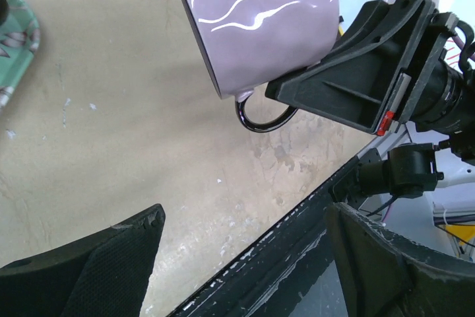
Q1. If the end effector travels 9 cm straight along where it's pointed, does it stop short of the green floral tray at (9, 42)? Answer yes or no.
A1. Yes.

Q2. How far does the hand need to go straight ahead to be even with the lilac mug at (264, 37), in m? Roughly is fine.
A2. 0.08 m.

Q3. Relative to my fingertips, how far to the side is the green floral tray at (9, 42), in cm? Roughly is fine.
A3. 22 cm to the left.

